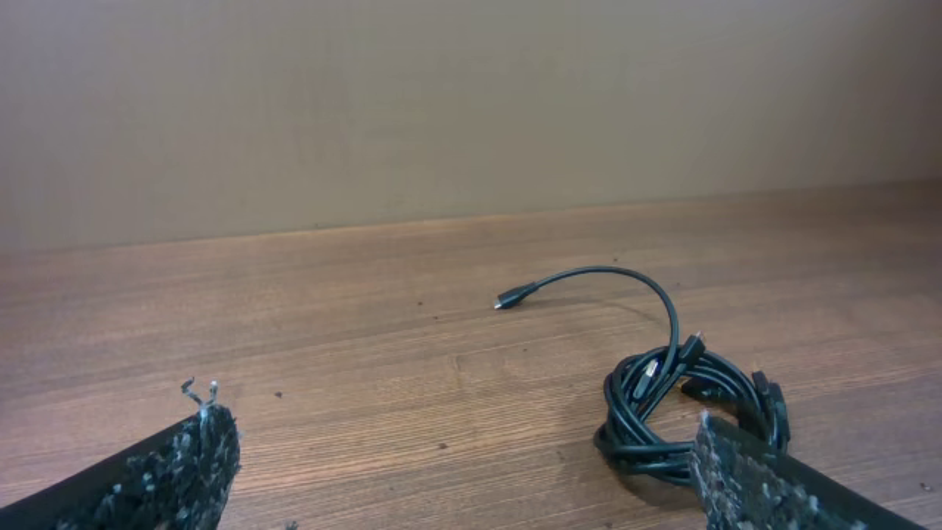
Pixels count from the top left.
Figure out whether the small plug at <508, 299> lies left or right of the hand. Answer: right
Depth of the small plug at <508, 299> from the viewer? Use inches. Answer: 17.7 in
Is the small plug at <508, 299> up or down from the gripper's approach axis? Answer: down
